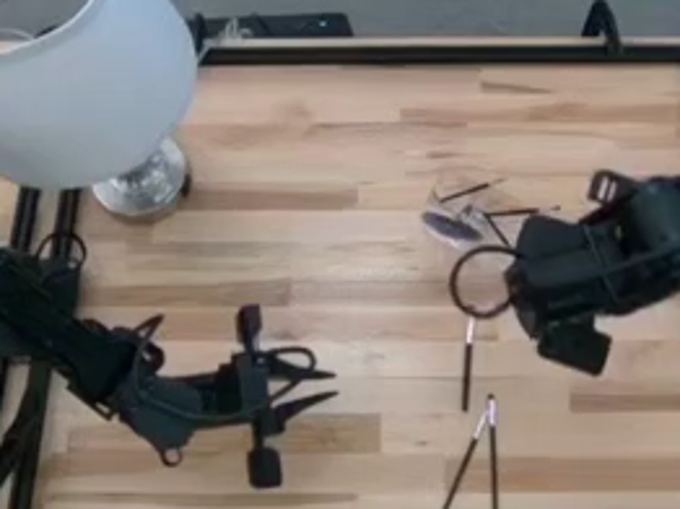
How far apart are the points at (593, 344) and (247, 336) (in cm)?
34.7
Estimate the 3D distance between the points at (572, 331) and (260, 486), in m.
0.344
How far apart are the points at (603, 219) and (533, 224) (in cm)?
10.1
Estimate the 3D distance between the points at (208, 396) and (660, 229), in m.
0.479
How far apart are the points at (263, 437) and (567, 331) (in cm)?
32.7
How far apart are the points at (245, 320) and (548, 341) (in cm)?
31.4
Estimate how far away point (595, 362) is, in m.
0.738
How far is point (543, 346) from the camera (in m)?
0.746
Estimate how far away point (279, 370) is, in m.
0.855
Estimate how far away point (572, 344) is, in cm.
73.9
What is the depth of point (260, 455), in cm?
82.3
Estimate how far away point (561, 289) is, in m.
0.632
